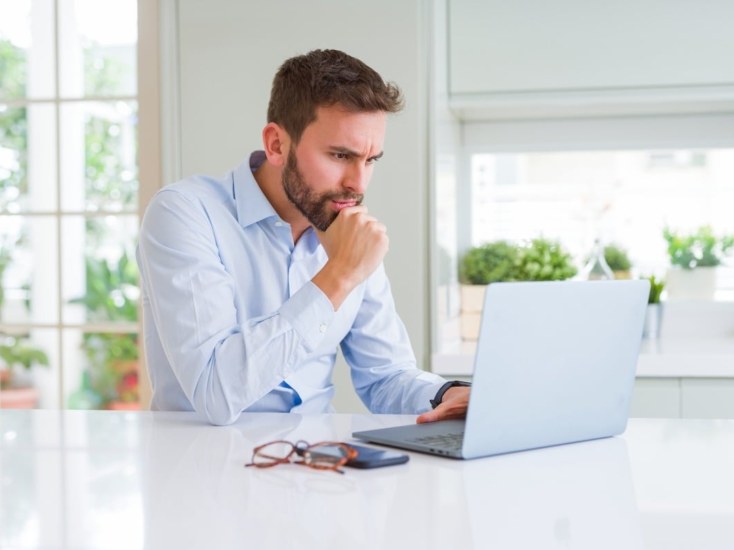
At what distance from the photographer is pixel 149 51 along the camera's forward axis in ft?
9.66

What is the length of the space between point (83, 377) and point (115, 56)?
277cm

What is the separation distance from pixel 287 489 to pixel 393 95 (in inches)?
38.2

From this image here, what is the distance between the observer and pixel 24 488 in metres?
1.04

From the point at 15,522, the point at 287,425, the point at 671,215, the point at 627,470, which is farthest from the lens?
the point at 671,215

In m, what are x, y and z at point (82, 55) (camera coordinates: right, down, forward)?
(-2.39, -1.85, 7.58)

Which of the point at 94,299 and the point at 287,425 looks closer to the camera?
the point at 287,425

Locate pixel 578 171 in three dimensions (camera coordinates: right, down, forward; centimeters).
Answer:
(80, -39, 341)

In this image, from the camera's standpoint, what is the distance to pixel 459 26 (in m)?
2.89

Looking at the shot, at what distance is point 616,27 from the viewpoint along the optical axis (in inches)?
111

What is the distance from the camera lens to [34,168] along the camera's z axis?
7.56m

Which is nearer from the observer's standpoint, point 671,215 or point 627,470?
point 627,470

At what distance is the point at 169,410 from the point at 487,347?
0.90 m

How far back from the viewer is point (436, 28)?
110 inches

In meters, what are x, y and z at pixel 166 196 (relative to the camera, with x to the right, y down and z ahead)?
(-0.37, -0.15, 1.68)

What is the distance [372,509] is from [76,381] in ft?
21.3

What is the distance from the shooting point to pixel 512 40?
2.87 meters

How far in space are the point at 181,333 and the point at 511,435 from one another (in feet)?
2.01

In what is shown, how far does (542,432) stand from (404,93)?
1736 millimetres

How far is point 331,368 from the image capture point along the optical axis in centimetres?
189

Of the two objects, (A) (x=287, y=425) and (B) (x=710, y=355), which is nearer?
(A) (x=287, y=425)

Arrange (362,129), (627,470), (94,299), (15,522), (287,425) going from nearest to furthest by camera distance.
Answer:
(15,522), (627,470), (287,425), (362,129), (94,299)

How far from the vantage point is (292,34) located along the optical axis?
283 cm
